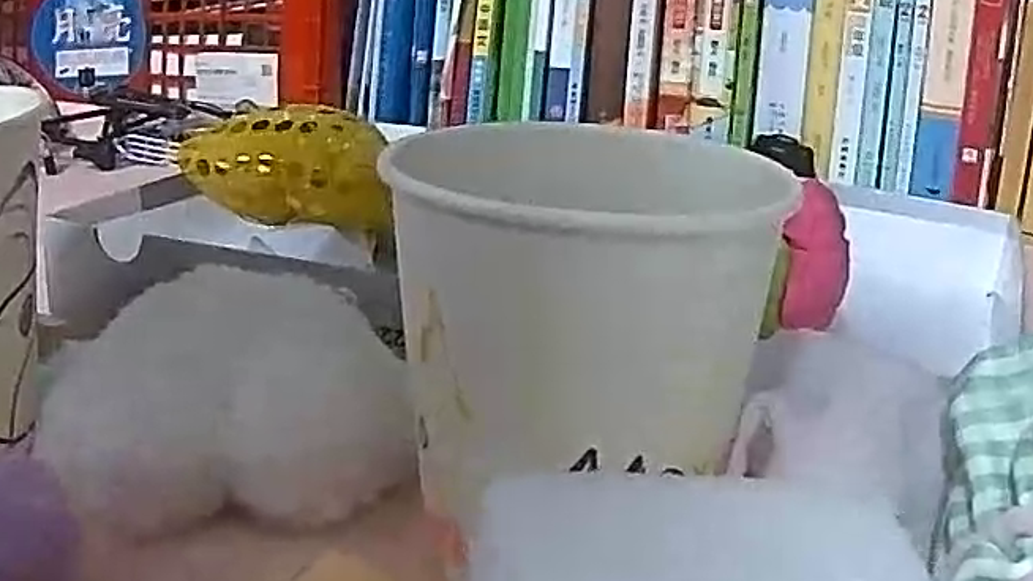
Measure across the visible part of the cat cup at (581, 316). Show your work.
Real span: about 6.4 cm
Edges: (408, 340), (778, 289)
Apparent span = sqrt((778 - 408)^2 + (340 - 289)^2) = 373 px
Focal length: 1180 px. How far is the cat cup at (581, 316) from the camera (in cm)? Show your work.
Distance = focal length * real span / apparent span = 1180 * 6.4 / 373 = 20.2 cm
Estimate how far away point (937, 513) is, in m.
0.23
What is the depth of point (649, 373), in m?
0.19
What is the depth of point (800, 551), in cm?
14.2
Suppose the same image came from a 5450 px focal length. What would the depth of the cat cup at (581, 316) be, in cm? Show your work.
Distance = focal length * real span / apparent span = 5450 * 6.4 / 373 = 93.5 cm
